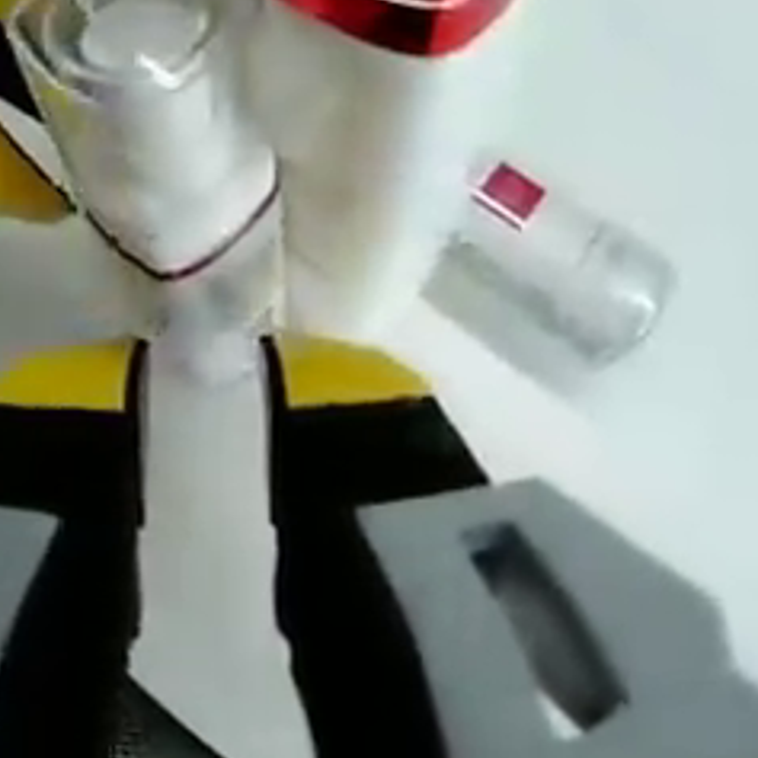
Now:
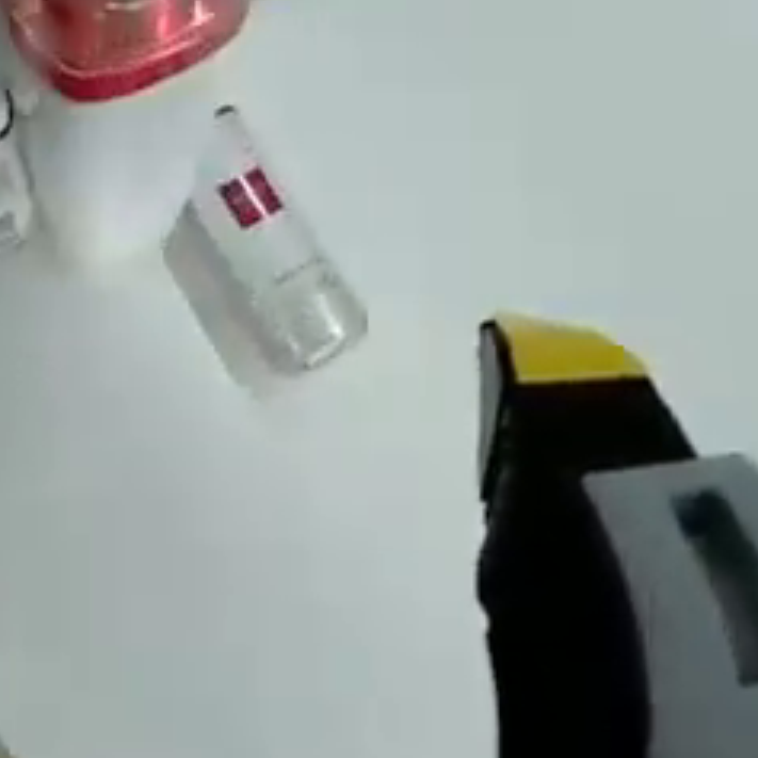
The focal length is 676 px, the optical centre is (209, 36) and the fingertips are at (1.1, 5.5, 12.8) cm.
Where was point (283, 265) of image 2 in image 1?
[572, 248]
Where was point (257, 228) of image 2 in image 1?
[531, 221]
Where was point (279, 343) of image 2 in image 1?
[594, 330]
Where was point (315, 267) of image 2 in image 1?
[603, 238]
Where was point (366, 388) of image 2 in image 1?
[682, 354]
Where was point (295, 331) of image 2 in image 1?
[608, 310]
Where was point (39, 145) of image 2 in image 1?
[332, 178]
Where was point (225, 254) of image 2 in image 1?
[502, 264]
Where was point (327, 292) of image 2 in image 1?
[622, 262]
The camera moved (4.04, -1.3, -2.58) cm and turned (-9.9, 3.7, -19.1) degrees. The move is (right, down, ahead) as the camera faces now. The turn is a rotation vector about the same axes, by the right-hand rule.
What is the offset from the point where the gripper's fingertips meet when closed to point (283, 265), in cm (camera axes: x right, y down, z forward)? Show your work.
Match in image 1: (572, 248)
Lens distortion: too large to triangulate
Estimated depth ≈ 18.3 cm
Right of the camera ≈ 2.1 cm
Down from the camera ≈ 6.5 cm
Offset = (right, down, depth) - fingertips = (2.1, 6.5, 18.3) - (1.1, 5.5, 12.8) = (1.0, 1.0, 5.5) cm
Would closing now pinch that exact spot? no
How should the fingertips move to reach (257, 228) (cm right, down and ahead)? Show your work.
Match in image 1: (531, 221)
Lens distortion: too large to triangulate
Estimated depth ≈ 18.8 cm
Right of the camera ≈ 1.4 cm
Down from the camera ≈ 5.5 cm
Offset = (right, down, depth) - fingertips = (1.4, 5.5, 18.8) - (1.1, 5.5, 12.8) = (0.3, 0.0, 6.0) cm
Would closing now pinch that exact spot? no
